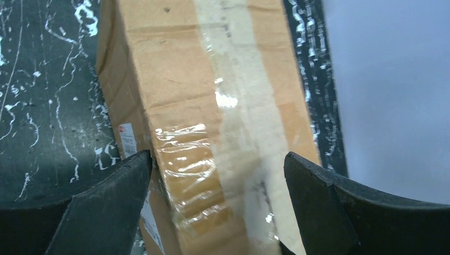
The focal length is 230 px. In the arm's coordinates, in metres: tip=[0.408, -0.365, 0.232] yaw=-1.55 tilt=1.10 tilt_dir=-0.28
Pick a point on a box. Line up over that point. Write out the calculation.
Box: pixel (197, 71)
Going straight down, the gripper lands at: (217, 157)
Offset right in the image ≈ -0.016 m
Offset up in the image ≈ 0.054 m
Image right, in the arm's axes = (cos(yaw), sin(yaw)) = (cos(-1.55), sin(-1.55)) = (0.021, -1.000)
Image up, in the arm's axes = (-sin(yaw), cos(yaw)) = (1.000, 0.021)
Move = offset right × image right + offset up × image up = -0.016 × (0.021, -1.000) + 0.054 × (1.000, 0.021) = (0.054, 0.017) m
Target = tip + move = (0.408, -0.365) + (0.054, 0.017) = (0.462, -0.348) m
Distance to move = √(0.054² + 0.017²) = 0.057 m
Lined up before moving (within 0.02 m)? 0.057 ≥ 0.02, so no
